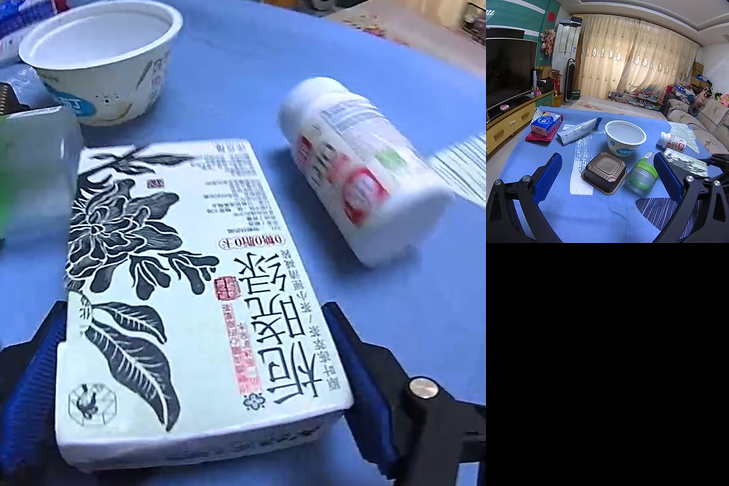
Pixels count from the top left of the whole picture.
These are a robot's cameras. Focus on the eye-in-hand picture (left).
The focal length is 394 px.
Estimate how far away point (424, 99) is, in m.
0.22
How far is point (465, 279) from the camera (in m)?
0.15
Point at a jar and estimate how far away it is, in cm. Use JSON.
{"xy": [7, 181], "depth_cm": 15.3}
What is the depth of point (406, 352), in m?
0.13
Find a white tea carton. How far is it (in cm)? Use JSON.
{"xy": [186, 290], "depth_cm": 10.8}
